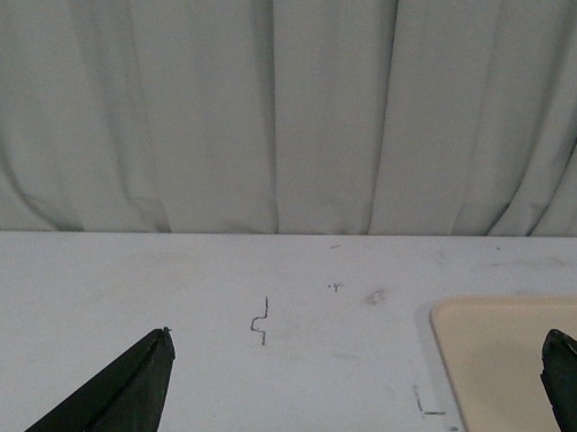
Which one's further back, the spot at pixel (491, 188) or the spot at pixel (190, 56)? spot at pixel (491, 188)
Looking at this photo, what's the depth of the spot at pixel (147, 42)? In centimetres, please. 47.0
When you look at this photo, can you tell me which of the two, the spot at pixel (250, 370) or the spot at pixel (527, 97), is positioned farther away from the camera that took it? spot at pixel (527, 97)
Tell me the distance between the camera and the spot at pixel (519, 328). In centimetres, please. 45.7
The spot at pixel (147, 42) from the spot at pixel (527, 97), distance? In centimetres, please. 40.8
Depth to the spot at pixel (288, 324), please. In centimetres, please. 46.9
